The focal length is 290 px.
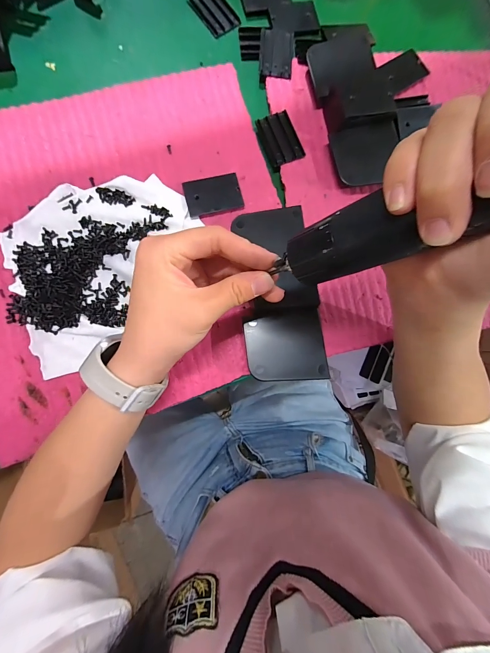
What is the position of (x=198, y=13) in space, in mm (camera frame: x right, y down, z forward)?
(-51, -345, 317)

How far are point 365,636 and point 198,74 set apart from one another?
46.6cm

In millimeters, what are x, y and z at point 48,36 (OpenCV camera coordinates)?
(-208, -308, 304)

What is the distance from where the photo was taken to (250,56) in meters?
0.315

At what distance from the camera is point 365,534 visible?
223mm

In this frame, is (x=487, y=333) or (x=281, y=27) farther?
(x=487, y=333)

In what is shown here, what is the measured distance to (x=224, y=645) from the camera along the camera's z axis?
18.4 centimetres

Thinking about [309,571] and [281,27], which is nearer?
[309,571]

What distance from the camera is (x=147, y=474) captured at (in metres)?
0.492

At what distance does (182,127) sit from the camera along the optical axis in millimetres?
296

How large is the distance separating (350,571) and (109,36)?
0.545 meters

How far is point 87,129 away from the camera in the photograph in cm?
29.2

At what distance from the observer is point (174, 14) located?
1.039 feet

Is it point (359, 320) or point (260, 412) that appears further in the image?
point (260, 412)

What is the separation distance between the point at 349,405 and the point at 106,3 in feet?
3.332

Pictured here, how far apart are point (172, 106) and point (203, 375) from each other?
27.8 cm

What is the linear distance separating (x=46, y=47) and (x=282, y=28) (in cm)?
25.4

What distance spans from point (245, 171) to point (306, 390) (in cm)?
35.2

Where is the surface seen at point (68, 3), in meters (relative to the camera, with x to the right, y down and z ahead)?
(-0.191, -0.348, 0.310)

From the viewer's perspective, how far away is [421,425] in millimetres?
278

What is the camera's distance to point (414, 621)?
167 mm

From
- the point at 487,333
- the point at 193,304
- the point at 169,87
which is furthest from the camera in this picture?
the point at 487,333

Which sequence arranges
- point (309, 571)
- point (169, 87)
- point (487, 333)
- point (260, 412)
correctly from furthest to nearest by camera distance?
1. point (487, 333)
2. point (260, 412)
3. point (169, 87)
4. point (309, 571)
